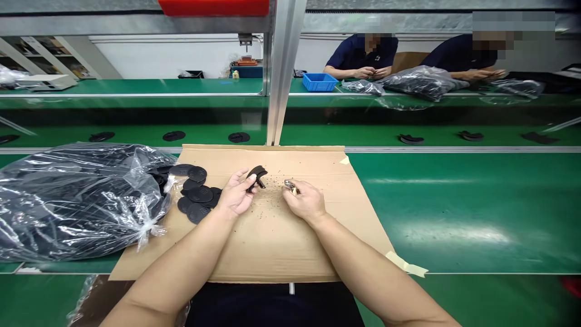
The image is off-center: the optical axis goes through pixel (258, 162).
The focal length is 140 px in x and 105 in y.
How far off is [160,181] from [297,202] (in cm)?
35.9

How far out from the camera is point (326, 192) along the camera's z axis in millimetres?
414

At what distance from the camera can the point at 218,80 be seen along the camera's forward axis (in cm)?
241.9

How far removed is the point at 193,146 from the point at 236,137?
16.5cm

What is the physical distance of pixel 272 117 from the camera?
36.8cm

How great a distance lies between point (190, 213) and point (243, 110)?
4.941 feet

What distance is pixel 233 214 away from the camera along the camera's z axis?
285mm

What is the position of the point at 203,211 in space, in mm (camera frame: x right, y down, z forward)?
(-133, 158, 345)

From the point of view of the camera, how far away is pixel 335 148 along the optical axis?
1.585ft

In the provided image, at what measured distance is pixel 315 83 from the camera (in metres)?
0.90

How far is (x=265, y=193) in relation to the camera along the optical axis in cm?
39.1

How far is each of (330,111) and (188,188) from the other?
1757 mm

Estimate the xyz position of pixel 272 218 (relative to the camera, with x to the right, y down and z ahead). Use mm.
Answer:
(34, 177, 341)

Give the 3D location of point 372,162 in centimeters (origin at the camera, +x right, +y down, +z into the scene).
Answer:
(37.5, 0.1, 46.4)

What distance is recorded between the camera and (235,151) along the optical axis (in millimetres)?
493

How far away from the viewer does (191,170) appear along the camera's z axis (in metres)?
0.44
